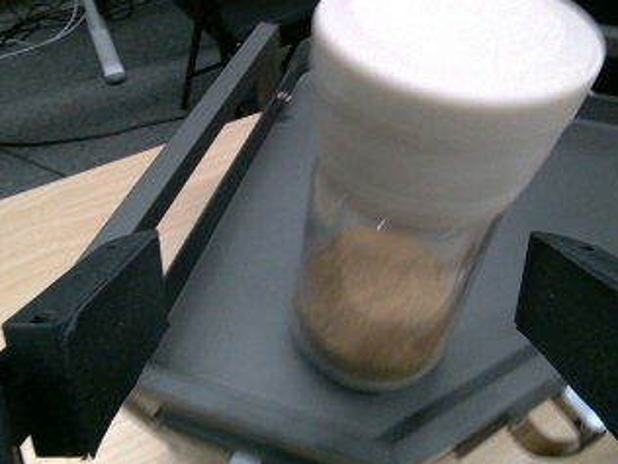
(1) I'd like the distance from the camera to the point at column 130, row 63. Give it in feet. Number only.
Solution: 6.2
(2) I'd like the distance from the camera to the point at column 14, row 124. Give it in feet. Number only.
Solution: 5.2
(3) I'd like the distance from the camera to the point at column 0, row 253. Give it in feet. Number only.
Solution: 1.2
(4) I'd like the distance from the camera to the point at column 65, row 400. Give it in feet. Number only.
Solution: 0.2
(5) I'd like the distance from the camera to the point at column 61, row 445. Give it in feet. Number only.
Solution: 0.2
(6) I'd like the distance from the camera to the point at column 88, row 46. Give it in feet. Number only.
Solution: 6.5
